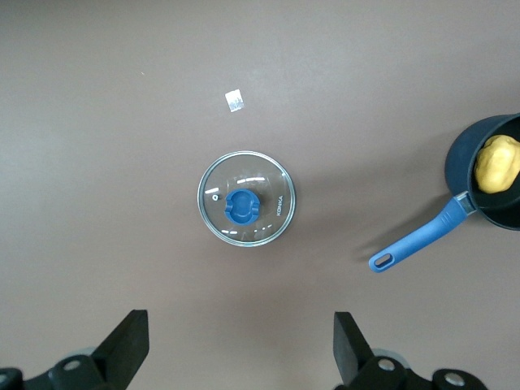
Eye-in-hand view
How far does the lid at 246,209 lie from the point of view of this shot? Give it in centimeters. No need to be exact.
51 cm
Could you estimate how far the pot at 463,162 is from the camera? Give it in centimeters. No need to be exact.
45 cm
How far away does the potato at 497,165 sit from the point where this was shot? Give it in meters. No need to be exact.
0.45 m
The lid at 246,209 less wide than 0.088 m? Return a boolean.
false
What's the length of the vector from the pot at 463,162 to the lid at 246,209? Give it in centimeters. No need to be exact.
33 cm
